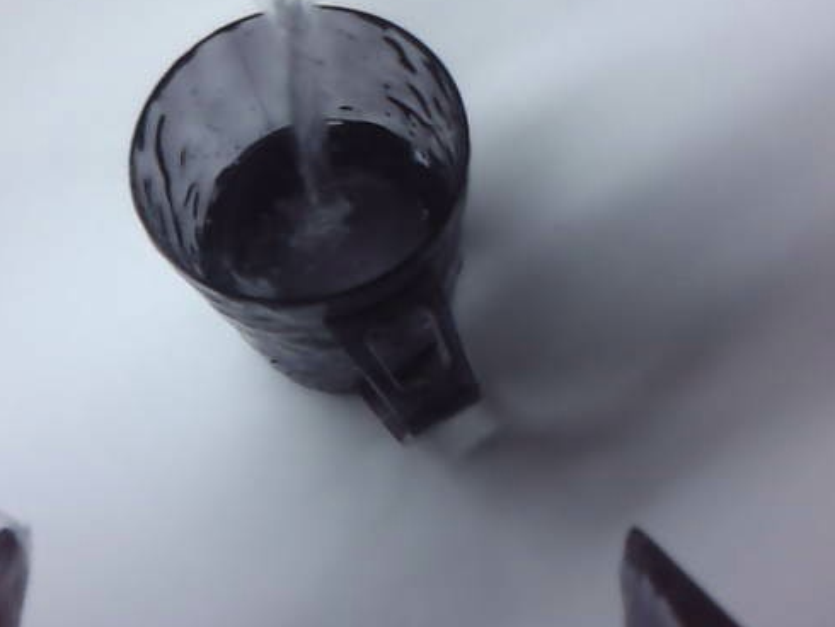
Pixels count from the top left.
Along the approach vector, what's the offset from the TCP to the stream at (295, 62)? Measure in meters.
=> 0.132 meters
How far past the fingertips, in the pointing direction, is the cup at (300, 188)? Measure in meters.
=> 0.158 meters
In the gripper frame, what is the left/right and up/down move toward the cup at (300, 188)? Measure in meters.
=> left 0.021 meters, then down 0.022 meters
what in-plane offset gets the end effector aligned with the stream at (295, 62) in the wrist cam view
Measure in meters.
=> left 0.017 meters, then up 0.025 meters
